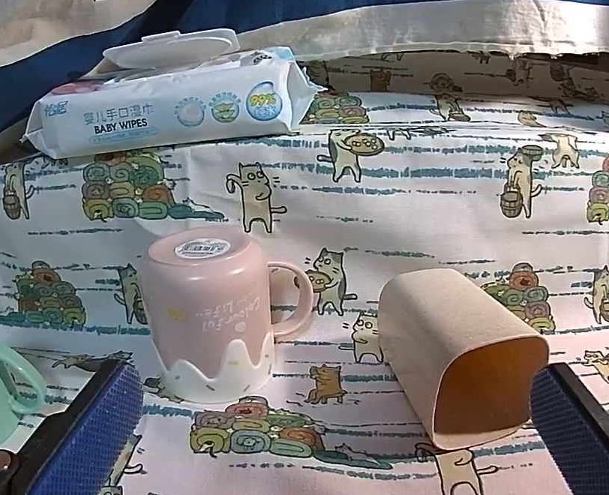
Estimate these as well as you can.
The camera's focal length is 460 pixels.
How far into the scene is point (224, 161), counting from the camera (m)? Use a full sentence.
The distance from the camera to point (224, 161) is 0.318 m.
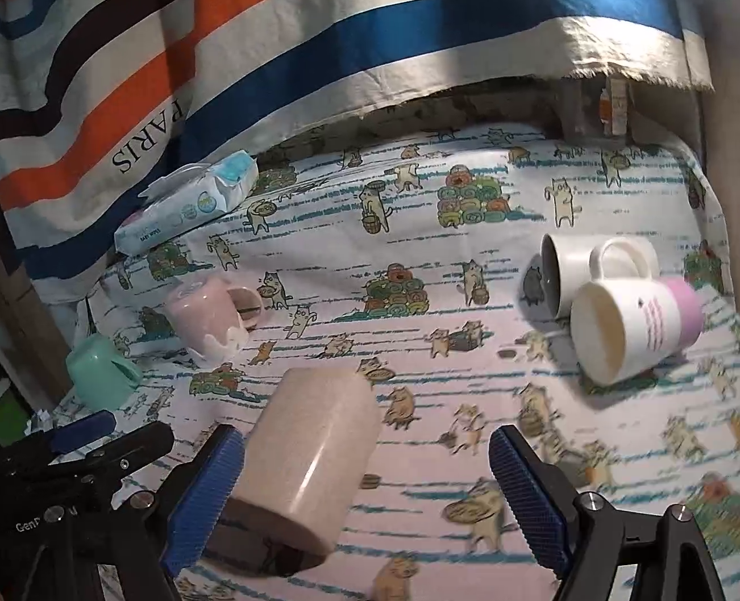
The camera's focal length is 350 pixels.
How far into the scene is point (153, 377), counting from the camera (m)? Use a full sentence.
The distance from the camera to point (153, 377) is 0.403 m.
